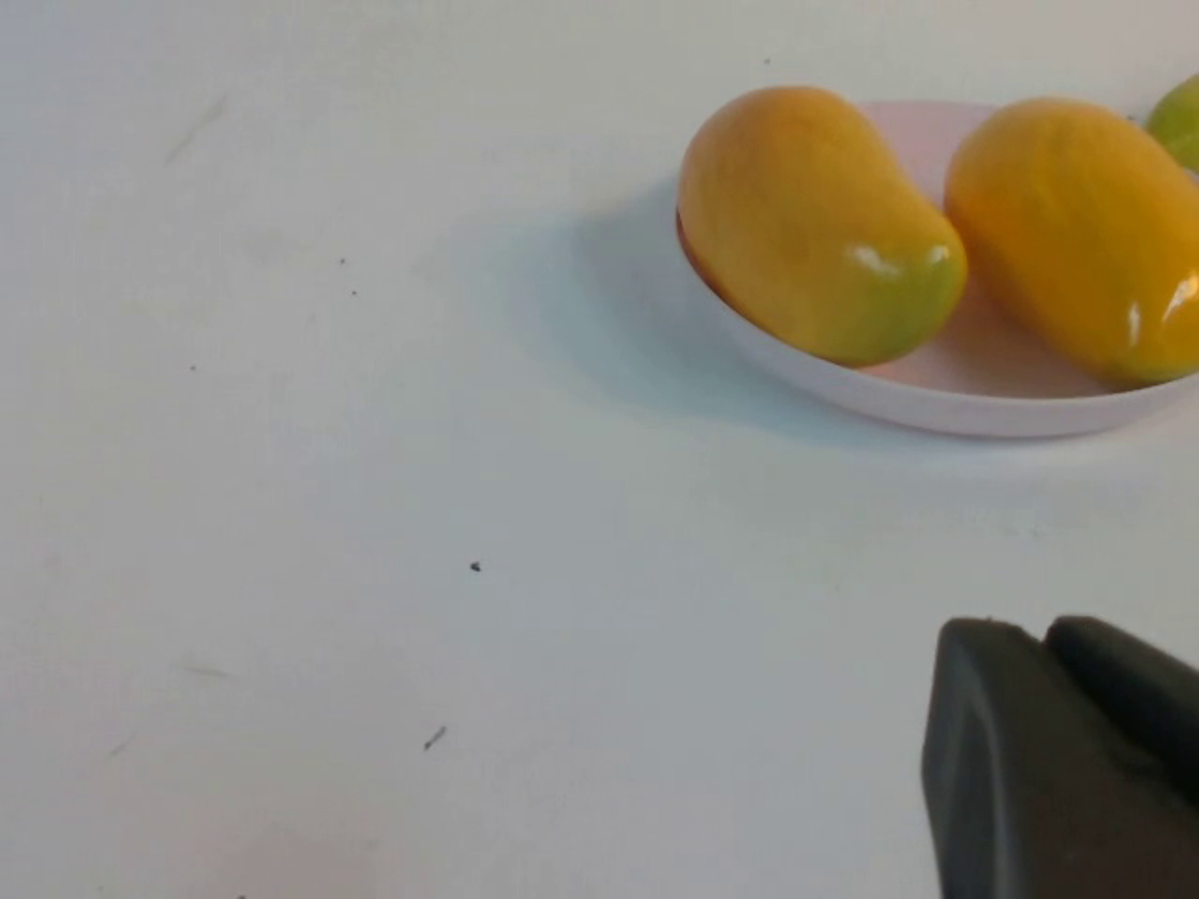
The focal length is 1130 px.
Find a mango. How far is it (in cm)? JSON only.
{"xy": [806, 225], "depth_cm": 30.0}
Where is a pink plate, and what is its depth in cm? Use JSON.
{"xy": [984, 379], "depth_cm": 33.2}
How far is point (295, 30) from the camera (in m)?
0.532
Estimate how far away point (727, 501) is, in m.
0.302
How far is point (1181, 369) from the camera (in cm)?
30.2
